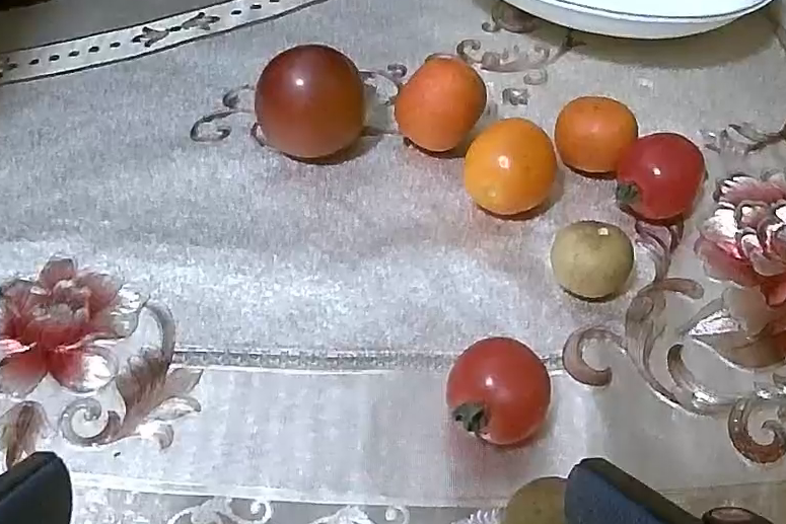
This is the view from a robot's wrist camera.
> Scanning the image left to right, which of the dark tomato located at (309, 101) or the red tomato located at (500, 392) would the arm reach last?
The red tomato
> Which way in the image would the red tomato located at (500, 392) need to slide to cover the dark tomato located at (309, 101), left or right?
Left
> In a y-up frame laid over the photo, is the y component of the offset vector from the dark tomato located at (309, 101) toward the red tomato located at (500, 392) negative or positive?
Negative
